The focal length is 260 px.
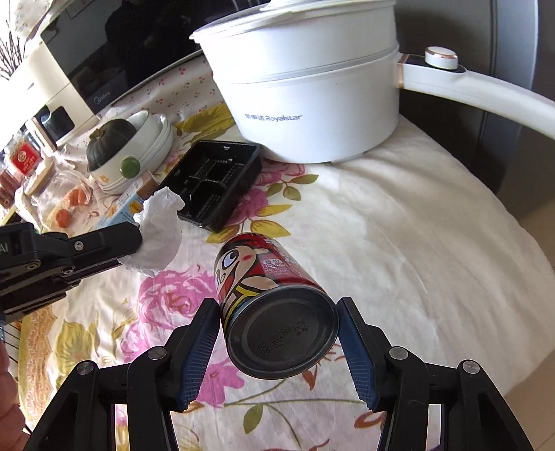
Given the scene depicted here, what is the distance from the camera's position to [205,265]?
0.833 ft

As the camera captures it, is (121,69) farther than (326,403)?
Yes

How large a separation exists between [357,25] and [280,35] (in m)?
0.065

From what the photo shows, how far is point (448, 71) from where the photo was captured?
17.2 centimetres

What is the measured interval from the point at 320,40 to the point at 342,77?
0.040 metres

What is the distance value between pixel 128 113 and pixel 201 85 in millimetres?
163

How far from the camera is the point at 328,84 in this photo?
0.648 feet

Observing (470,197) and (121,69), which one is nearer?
(470,197)

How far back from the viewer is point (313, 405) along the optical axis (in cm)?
15.4

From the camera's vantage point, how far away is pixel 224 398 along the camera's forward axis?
0.172 m

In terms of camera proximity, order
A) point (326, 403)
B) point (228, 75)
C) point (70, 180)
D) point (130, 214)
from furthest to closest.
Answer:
point (70, 180) > point (130, 214) > point (228, 75) > point (326, 403)

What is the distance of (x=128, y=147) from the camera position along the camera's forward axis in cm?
32.9

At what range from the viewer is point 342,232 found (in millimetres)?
232

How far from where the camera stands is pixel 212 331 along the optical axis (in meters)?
0.086

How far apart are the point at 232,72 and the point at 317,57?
8.5cm

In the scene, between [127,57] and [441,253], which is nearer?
[441,253]

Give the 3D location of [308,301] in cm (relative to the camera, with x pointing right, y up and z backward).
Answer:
(1.0, -2.4, -8.7)

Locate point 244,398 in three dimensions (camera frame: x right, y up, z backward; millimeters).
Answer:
(-27, -127, -169)

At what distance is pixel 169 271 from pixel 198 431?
169mm

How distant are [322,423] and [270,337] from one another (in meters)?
0.117

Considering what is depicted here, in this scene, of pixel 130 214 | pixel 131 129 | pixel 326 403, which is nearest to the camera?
pixel 326 403

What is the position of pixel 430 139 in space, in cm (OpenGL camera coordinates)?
(18.9, 11.7, -26.8)

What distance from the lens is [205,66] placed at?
1.346ft
